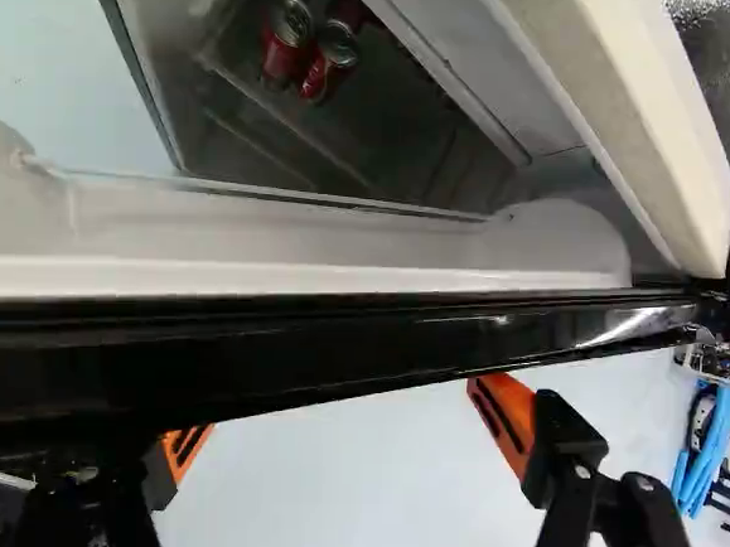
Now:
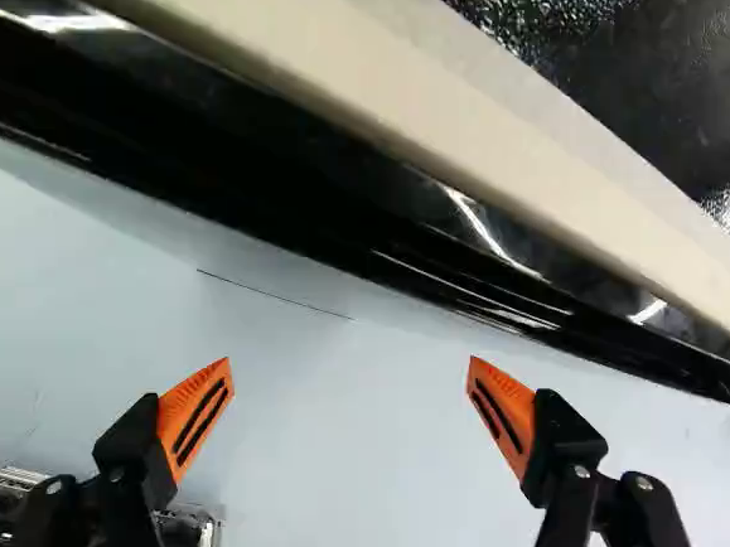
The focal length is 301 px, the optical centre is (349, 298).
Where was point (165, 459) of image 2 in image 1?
on the gripper
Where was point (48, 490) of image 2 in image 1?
on the gripper
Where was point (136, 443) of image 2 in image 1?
on the gripper
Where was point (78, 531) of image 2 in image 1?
on the gripper
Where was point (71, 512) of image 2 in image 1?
on the gripper
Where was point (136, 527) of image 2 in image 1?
on the gripper
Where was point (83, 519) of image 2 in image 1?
on the gripper
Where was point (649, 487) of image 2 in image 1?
on the gripper
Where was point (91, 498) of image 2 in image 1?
on the gripper
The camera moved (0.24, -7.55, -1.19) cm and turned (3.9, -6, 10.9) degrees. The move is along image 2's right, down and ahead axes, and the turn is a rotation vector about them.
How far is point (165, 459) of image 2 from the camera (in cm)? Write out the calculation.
Match in image 1: it moves with the camera, so can't triangulate
Depth by eye ≈ 11.8 cm
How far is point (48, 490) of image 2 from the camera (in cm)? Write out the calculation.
Match in image 1: it moves with the camera, so can't triangulate
Depth by eye ≈ 9.6 cm
